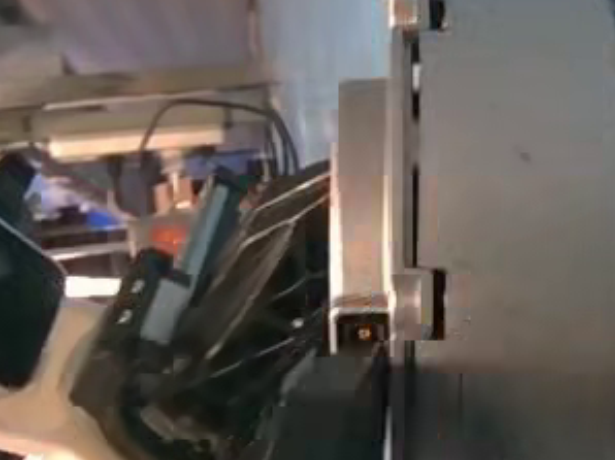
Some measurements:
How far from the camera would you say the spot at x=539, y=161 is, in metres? About 0.088 m.
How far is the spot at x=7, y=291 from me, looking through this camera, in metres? Depth: 0.217 m.
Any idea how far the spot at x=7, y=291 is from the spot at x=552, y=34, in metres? Around 0.165 m.
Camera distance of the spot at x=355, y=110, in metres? Maybe 0.114 m.
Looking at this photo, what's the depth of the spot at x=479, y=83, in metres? The camera is 0.092 m from the spot at x=479, y=83.
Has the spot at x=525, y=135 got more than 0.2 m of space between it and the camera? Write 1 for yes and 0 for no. 0
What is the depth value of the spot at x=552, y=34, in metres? Roughly 0.094 m from the viewpoint.
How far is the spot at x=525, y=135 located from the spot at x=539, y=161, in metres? Around 0.003 m, point to point.
